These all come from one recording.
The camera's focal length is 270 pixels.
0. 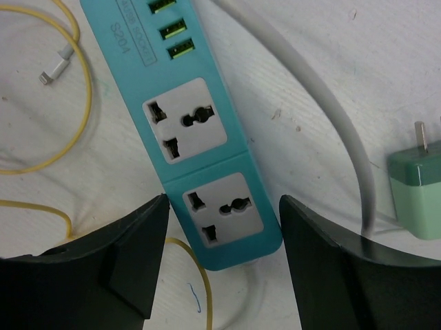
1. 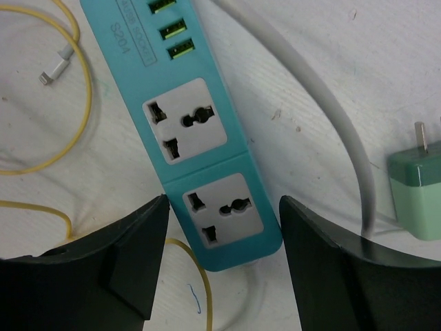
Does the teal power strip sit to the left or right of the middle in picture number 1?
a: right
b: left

b

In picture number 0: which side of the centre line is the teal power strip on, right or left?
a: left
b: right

a

